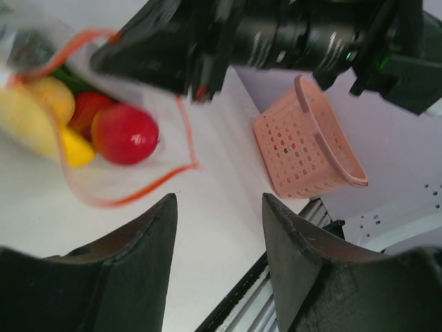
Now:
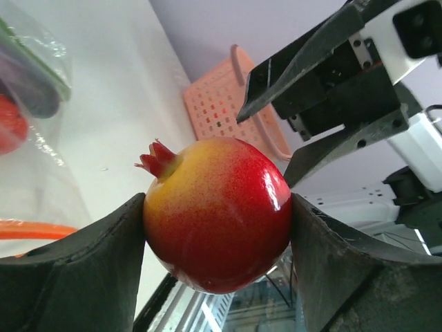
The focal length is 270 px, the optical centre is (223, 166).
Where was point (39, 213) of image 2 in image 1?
hidden
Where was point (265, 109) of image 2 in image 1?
[336, 133]
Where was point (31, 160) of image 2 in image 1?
[122, 182]
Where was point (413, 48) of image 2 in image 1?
moved
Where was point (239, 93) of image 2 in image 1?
[304, 119]
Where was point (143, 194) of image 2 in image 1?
moved
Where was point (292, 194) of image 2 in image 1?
moved
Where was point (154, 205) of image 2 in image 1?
moved
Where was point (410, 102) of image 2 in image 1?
out of view
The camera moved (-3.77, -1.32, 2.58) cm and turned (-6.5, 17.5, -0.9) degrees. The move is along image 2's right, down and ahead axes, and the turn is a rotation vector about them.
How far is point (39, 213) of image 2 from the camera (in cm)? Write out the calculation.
In image 1: hidden, so can't triangulate
Depth by eye ≈ 27.4 cm
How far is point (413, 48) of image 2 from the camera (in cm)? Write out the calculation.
In image 1: it moved, so can't triangulate
Depth by eye ≈ 21.5 cm
